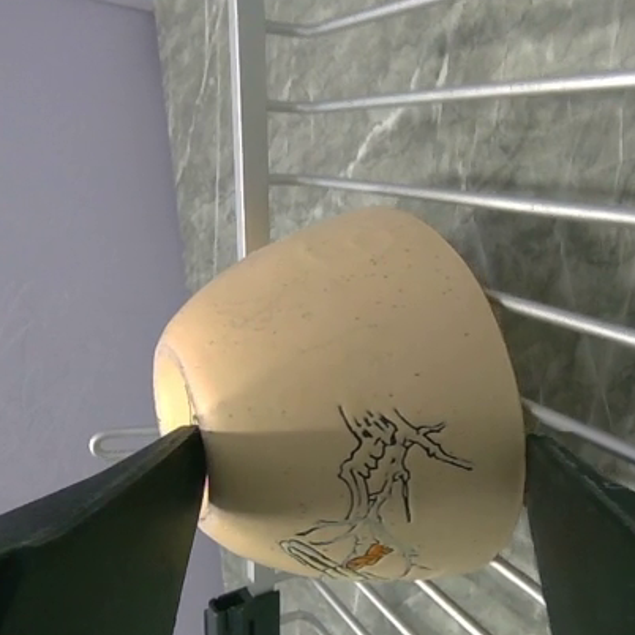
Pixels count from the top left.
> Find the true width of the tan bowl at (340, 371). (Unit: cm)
It measures about 7.2cm.
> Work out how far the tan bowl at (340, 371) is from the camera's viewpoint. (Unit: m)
Maybe 0.137m.
